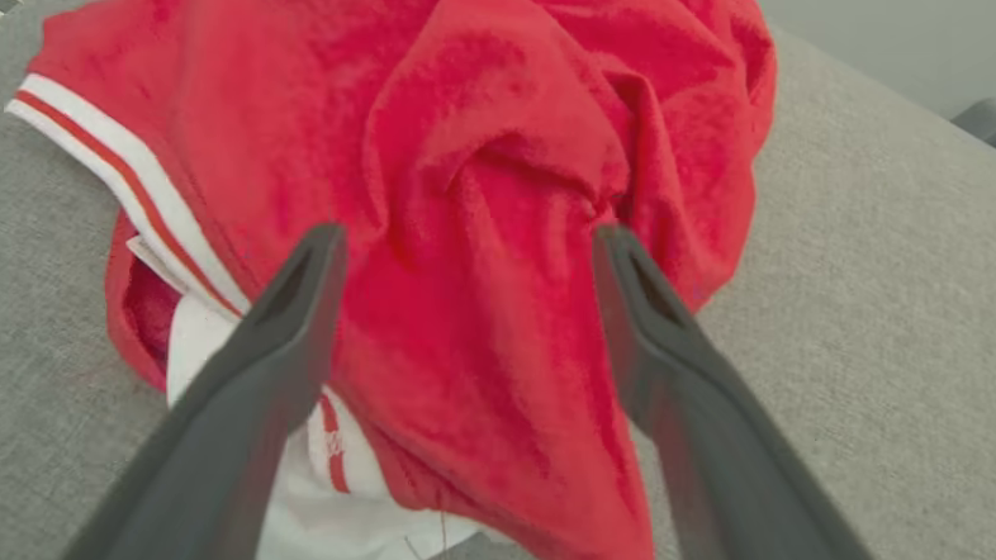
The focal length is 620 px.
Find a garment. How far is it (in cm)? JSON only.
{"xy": [464, 93], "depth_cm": 14.0}
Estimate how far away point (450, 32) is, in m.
0.146
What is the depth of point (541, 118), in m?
0.137
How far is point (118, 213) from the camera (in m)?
0.179
